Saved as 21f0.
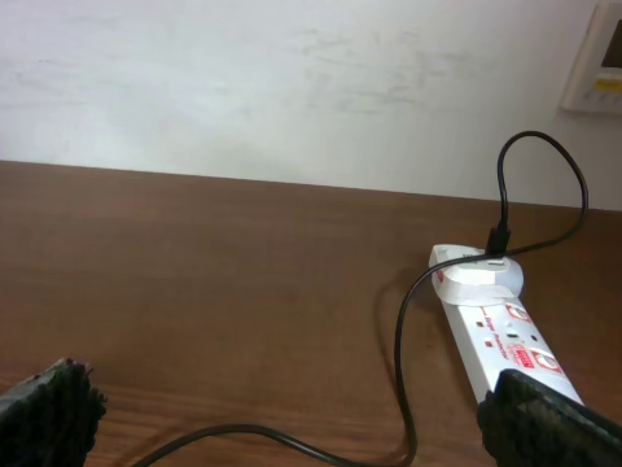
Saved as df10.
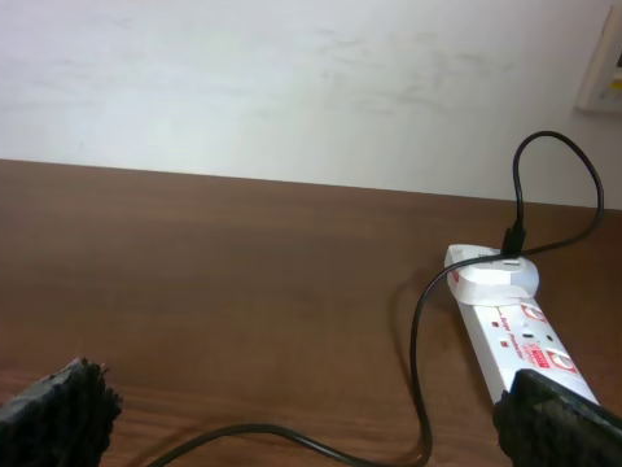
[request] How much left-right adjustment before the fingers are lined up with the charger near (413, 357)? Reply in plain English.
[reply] The TCP must translate sideways to align with the charger near (413, 357), by 8.1 centimetres right.
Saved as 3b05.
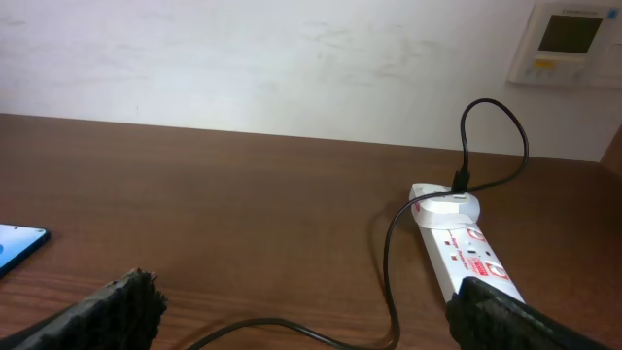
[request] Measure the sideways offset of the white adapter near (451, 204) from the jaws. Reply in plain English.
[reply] I need to move sideways to line up with the white adapter near (451, 204), and the move is 16.1 centimetres right.
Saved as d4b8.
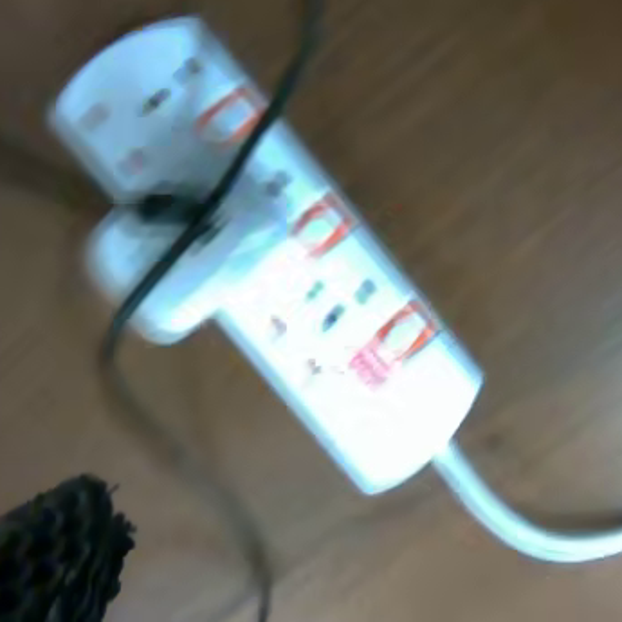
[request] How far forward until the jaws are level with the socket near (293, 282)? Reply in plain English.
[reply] Ignoring sideways offset, the socket near (293, 282) is ahead of the fingertips along the gripper's axis by 14.5 centimetres.
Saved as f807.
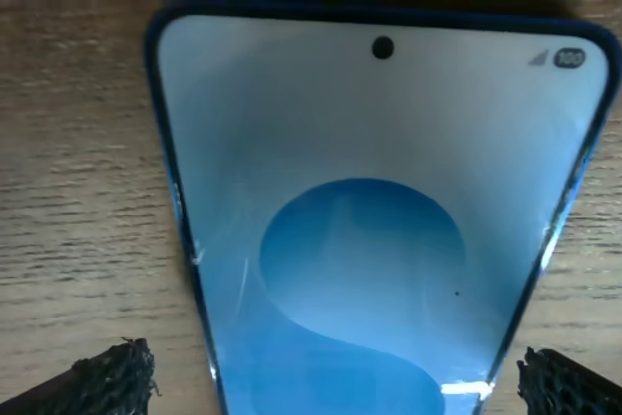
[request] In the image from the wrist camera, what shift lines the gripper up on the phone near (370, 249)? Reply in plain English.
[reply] To line the gripper up with the phone near (370, 249), it should move 0.6 centimetres right and 3.1 centimetres up.
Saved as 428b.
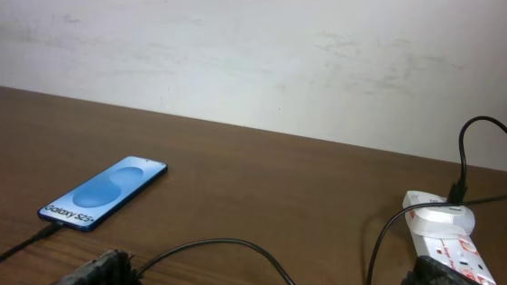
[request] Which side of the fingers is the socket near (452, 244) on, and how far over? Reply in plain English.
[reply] The off-center distance of the socket near (452, 244) from the gripper centerline is 20.5 centimetres right.
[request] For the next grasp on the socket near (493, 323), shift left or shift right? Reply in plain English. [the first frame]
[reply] To center on the socket near (493, 323), the arm must translate right.
